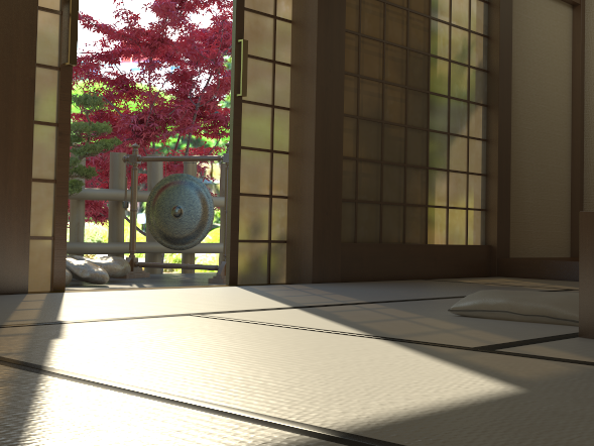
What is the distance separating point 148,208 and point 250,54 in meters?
2.41

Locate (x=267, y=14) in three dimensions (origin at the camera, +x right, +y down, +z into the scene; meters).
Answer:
(-0.16, -1.15, 4.91)

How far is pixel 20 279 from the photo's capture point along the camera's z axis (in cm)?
352

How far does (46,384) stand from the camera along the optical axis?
1.50 m

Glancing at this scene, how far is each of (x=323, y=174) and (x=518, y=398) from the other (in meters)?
3.48

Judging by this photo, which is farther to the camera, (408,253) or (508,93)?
(508,93)

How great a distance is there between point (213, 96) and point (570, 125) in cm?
332

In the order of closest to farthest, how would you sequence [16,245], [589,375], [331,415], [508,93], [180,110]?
[331,415] < [589,375] < [16,245] < [508,93] < [180,110]

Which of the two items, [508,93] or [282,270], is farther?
[508,93]

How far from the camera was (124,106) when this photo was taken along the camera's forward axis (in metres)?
9.89

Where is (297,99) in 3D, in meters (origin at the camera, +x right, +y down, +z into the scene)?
(0.00, -0.69, 5.01)

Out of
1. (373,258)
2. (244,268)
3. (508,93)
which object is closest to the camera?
(244,268)

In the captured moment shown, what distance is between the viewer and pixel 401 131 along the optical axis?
572 centimetres

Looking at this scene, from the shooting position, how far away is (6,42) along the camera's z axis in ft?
11.3

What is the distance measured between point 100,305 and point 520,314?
4.65 ft

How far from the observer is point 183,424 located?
1240 mm

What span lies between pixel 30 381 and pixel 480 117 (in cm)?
535

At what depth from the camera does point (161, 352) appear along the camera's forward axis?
6.40 feet

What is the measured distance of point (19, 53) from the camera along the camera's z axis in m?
3.50

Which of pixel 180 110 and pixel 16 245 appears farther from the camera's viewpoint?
pixel 180 110

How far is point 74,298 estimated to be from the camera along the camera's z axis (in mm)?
3371

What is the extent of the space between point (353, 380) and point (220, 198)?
6.53 meters

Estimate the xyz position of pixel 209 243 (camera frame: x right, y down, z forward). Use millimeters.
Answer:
(-790, 186, 8021)
